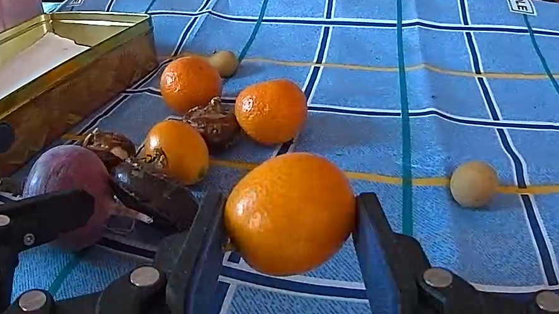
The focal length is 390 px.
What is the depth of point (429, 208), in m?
0.19
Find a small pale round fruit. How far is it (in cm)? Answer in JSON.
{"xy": [473, 182], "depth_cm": 18.6}
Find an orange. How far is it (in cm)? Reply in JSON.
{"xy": [291, 213], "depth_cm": 10.0}
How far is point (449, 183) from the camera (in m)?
0.21
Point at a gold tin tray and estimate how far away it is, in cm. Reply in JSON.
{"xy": [64, 94], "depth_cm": 26.5}
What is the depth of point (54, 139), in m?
0.26
